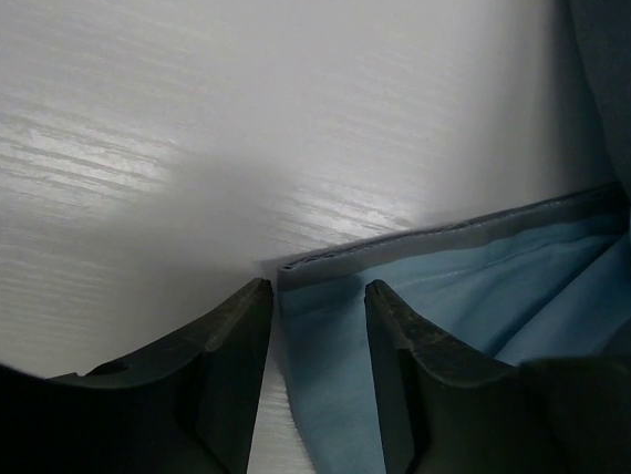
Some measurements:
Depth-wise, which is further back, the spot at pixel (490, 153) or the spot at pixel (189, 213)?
Farther: the spot at pixel (490, 153)
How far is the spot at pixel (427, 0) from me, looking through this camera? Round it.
15 centimetres.
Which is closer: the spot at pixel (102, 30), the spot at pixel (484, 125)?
Going with the spot at pixel (102, 30).
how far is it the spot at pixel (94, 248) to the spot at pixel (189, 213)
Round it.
Around 3 centimetres, point to point.
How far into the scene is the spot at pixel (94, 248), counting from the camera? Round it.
About 13 centimetres from the camera.
